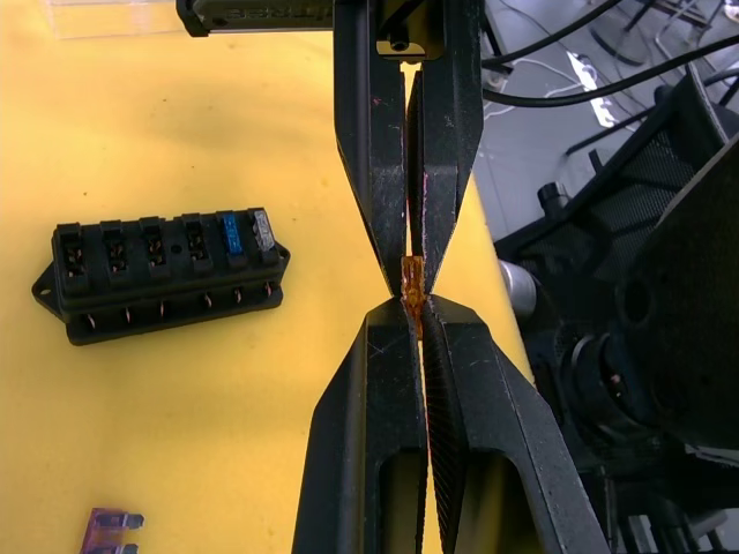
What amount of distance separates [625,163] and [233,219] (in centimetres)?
52.0

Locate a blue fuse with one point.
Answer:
(234, 234)

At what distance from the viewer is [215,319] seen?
0.210 m

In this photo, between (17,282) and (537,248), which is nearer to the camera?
(17,282)

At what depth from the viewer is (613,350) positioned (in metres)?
0.332

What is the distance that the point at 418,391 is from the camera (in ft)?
0.211

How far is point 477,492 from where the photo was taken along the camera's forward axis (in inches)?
2.44

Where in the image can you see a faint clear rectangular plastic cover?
(109, 20)

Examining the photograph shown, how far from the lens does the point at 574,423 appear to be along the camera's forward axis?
1.200 feet

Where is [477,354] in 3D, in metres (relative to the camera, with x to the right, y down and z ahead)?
(0.017, 0.013, 0.071)

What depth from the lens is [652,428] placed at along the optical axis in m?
0.328

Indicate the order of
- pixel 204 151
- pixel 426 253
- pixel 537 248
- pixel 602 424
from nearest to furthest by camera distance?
1. pixel 426 253
2. pixel 204 151
3. pixel 602 424
4. pixel 537 248

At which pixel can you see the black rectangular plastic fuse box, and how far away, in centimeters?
[162, 278], 18.5 centimeters

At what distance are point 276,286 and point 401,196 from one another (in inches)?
5.35

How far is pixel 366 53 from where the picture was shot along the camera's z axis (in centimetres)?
9.9

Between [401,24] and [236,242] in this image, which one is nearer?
[401,24]

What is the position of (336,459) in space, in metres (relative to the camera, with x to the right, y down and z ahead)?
(-0.004, 0.025, 0.060)

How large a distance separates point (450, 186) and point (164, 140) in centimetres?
21.3

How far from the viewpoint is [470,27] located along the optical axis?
0.322ft

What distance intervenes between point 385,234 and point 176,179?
0.189m
